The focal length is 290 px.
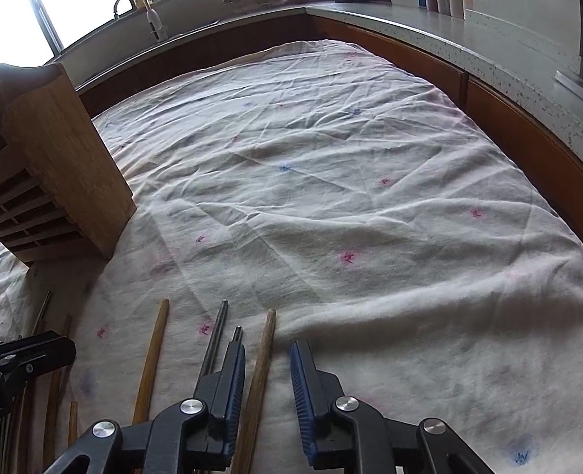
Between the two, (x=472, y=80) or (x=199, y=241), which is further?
(x=472, y=80)

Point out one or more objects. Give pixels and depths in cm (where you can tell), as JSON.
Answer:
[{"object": "slatted wooden utensil holder", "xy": [55, 163], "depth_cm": 13.8}, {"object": "brown wooden chopstick", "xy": [261, 376], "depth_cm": 11.7}, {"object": "kitchen counter", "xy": [424, 21]}]

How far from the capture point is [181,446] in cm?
5.3

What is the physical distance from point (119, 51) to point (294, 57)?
5.095 ft

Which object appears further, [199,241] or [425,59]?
[425,59]

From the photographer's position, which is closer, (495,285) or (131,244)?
(495,285)

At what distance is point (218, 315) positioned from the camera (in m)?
0.142

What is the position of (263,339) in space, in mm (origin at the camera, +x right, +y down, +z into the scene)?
(-13, 47, 128)

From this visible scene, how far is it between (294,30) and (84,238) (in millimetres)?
1149

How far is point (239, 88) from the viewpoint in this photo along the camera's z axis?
1.176ft

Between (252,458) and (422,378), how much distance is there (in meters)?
0.079

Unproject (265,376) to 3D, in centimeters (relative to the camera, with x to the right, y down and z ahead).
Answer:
(-1.1, 6.0, 11.7)

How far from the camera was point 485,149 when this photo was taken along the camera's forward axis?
0.193m

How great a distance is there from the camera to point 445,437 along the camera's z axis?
0.057 m

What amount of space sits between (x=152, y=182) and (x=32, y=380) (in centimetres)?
19.8

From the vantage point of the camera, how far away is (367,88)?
293 mm

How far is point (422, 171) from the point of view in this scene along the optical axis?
0.610 feet

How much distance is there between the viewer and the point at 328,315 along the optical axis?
0.427 ft
